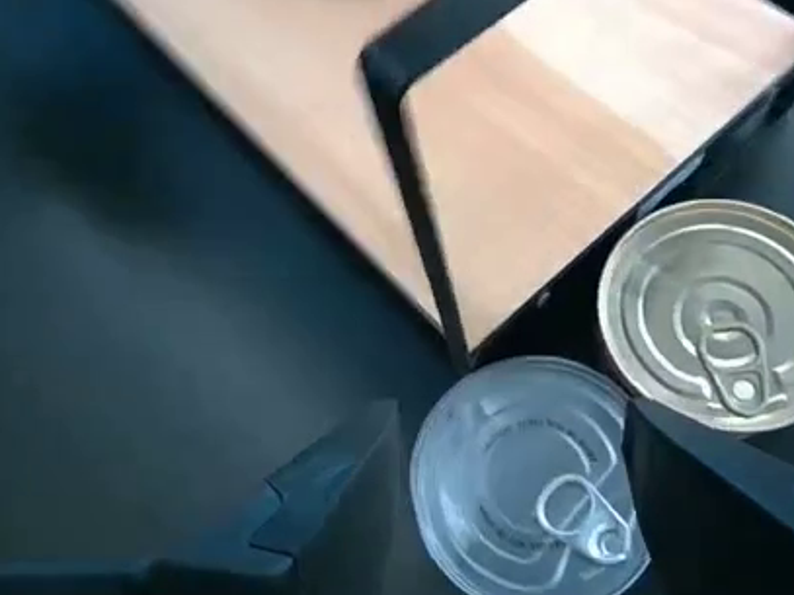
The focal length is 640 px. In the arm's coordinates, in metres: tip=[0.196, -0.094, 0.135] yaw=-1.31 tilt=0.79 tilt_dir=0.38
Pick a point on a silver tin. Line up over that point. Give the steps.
Silver tin: pixel (529, 482)
Where the gripper would land: (533, 510)
Offset right in the image: about -0.001 m
Offset up in the image: about 0.009 m
Image right, in the arm's axes = (cos(yaw), sin(yaw)) = (cos(-1.31), sin(-1.31)) = (0.258, -0.966)
Image up, in the arm's axes = (-sin(yaw), cos(yaw)) = (0.966, 0.258)
Move = offset right * image right + offset up * image up = -0.001 * (0.258, -0.966) + 0.009 * (0.966, 0.258) = (0.008, 0.003) m
New position = tip + move = (0.196, -0.094) + (0.008, 0.003) = (0.204, -0.091) m
Distance to move = sqrt(0.008^2 + 0.003^2) = 0.009 m
Lined up to begin with (within 0.02 m)? 0.009 < 0.02, so yes
